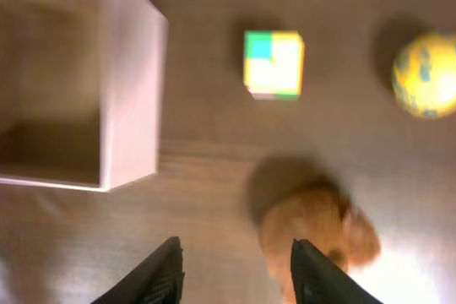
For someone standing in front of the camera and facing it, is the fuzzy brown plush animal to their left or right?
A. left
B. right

A

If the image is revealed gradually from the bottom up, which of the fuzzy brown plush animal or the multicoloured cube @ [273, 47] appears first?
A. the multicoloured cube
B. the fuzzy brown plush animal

B

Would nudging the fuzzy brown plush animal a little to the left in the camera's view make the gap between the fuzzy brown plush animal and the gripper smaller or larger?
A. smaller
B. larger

A

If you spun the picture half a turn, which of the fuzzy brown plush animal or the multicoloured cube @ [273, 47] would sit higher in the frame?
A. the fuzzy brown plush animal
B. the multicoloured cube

A

